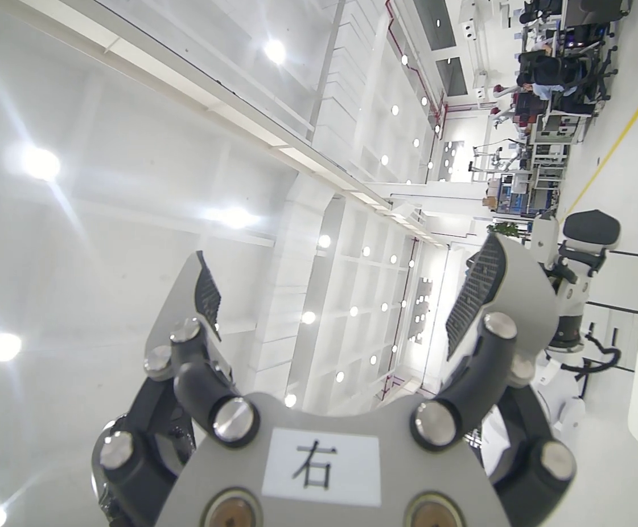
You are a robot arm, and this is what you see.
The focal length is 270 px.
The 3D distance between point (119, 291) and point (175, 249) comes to 0.8m.
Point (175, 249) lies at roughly 3.4m from the camera.
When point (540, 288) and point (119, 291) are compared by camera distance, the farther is point (119, 291).
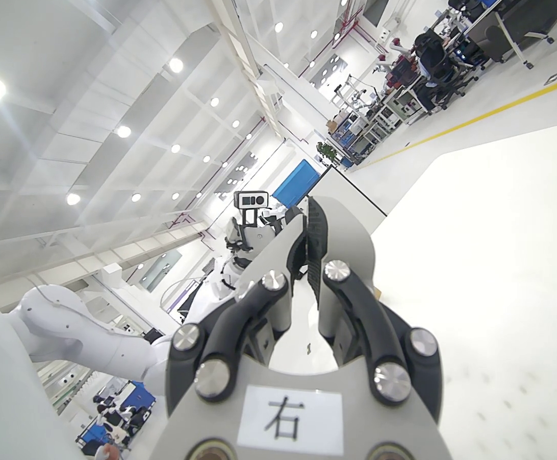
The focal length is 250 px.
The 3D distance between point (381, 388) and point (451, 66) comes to 5.2m.
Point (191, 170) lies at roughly 6.4m from the camera.
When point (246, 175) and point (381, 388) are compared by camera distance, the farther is point (246, 175).
